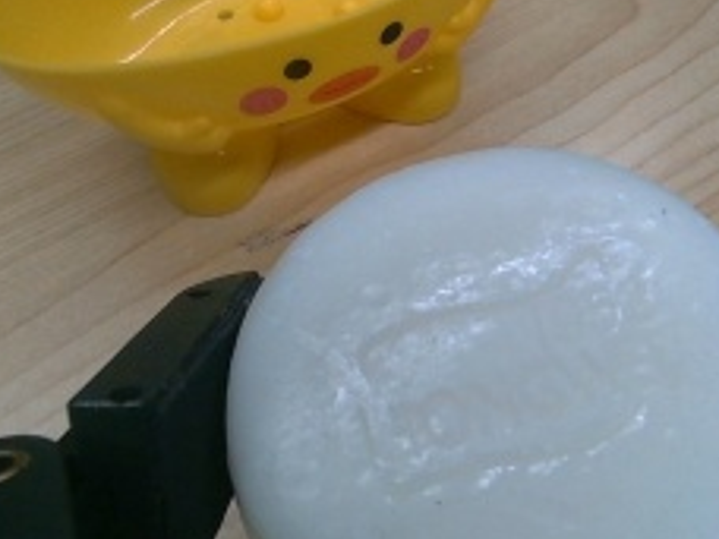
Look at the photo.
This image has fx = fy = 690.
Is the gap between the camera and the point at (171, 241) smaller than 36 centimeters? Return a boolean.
true
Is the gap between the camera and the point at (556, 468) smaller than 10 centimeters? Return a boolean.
true
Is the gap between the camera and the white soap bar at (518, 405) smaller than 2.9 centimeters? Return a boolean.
false
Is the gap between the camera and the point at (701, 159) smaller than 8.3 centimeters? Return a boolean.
false
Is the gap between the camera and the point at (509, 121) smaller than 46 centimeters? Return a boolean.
true
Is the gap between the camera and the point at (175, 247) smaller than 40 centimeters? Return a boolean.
true
